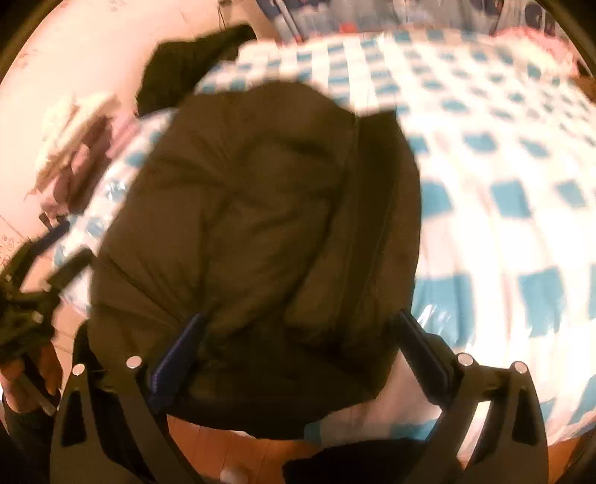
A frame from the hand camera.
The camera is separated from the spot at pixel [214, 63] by 24.6in.
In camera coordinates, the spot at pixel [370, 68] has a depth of 17.1in.
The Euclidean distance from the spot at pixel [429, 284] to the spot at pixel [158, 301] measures 7.4in.
